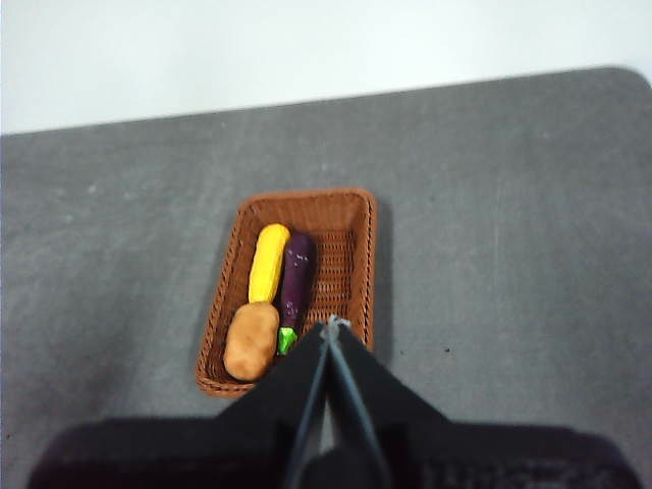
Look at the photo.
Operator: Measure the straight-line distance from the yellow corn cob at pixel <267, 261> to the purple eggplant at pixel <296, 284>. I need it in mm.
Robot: 53
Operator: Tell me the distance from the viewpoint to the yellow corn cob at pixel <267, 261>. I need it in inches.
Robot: 23.2
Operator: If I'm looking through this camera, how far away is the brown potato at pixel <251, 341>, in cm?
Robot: 50.8
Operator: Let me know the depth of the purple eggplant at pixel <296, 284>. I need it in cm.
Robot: 56.9
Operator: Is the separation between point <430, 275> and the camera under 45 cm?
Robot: No.
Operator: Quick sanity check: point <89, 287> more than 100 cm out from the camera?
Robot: No.
